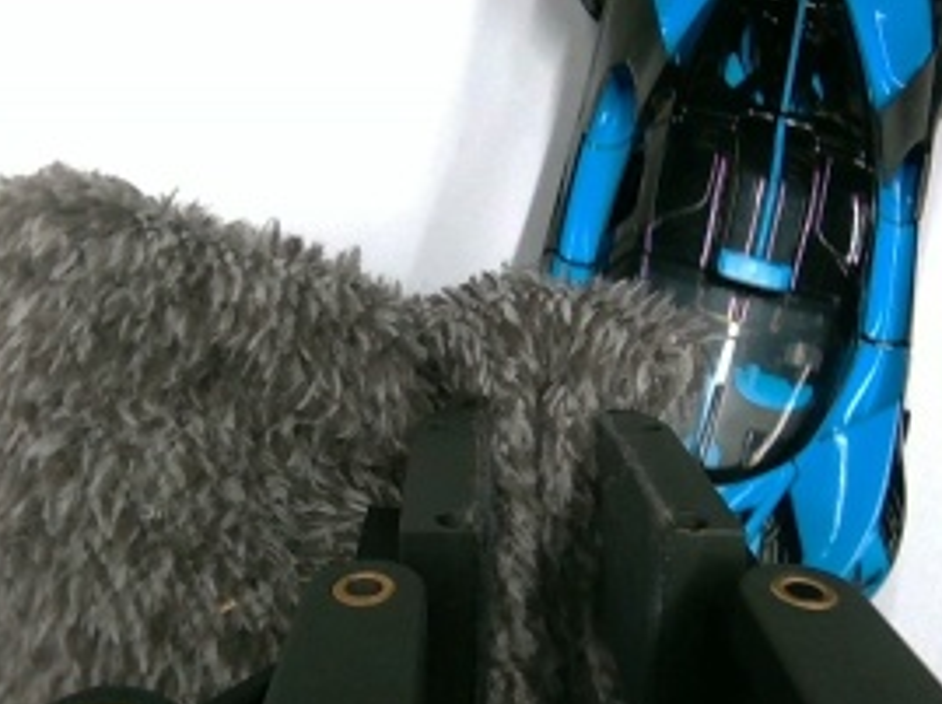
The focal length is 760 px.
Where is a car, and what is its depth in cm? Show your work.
Pixel: (765, 99)
Edges: (560, 186), (912, 281)
Size in the image = sqrt((912 - 560)^2 + (281 - 186)^2) = 365 px
Physical size: about 6.2 cm
Depth = focal length * physical size / size in the image = 760 * 6.2 / 365 = 12.9 cm
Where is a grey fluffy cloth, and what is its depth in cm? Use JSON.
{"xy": [194, 376], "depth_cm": 9.8}
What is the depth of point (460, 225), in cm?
15.8
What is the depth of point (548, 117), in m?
0.17
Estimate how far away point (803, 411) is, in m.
0.11
